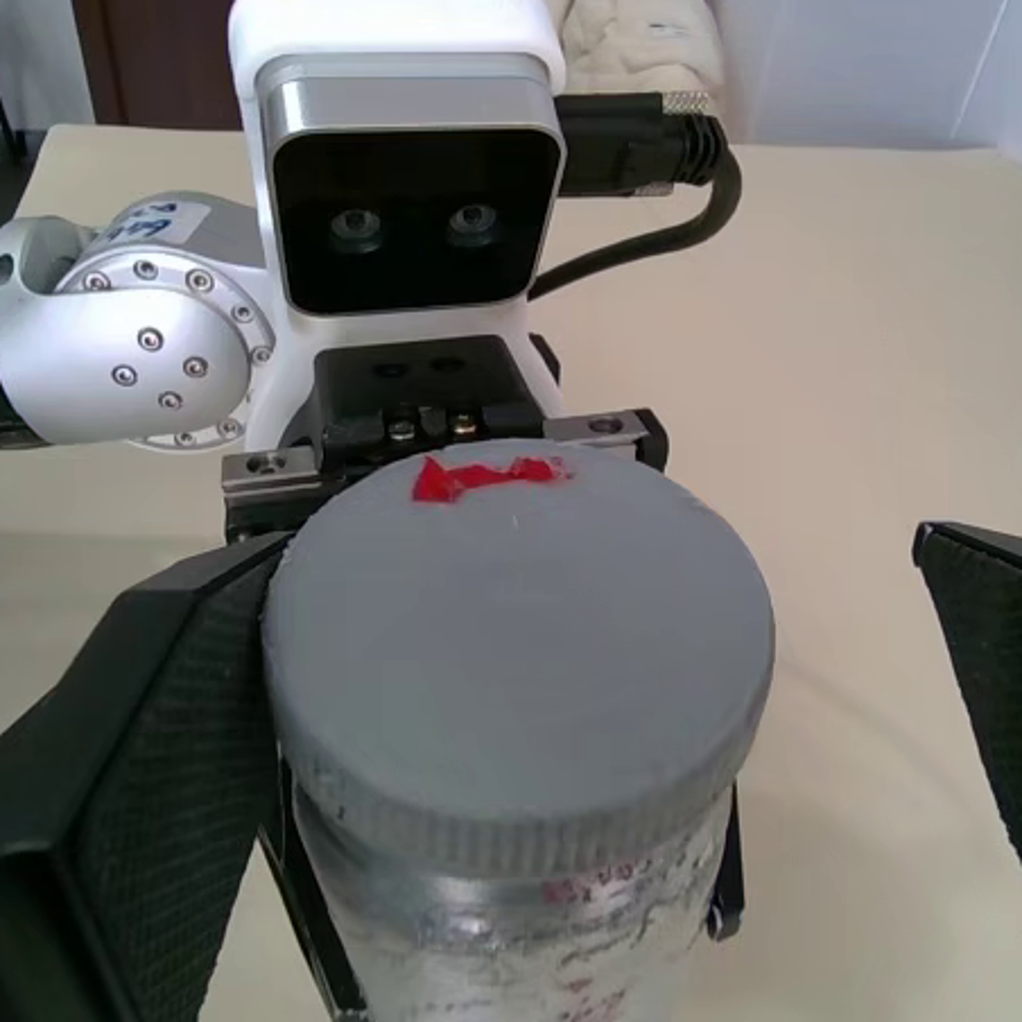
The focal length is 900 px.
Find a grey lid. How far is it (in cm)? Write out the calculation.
Position in the image: (521, 670)
Endpoints: (267, 657), (772, 657)
Size in pixels = 772 - 267 = 505 px
Actual size ≈ 4.6 cm
Distance = focal length × actual size / size in pixels = 900 × 4.6 / 505 = 8.2 cm
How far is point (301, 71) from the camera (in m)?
0.120
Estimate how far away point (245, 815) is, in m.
0.079
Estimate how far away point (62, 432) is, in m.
0.221
